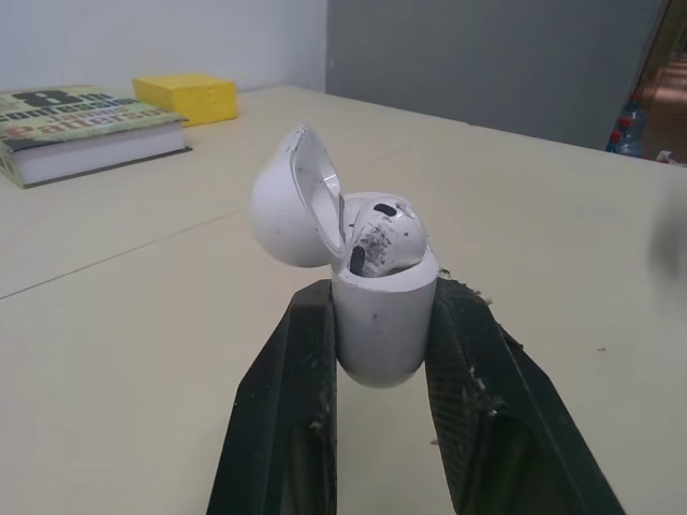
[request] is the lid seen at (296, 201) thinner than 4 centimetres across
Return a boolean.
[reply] True
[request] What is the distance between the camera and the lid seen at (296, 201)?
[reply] 7.1 centimetres
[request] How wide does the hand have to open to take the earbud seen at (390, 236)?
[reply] 1.3 centimetres
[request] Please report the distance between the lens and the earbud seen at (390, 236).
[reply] 7.3 centimetres
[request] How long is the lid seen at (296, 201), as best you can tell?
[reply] 2.6 centimetres
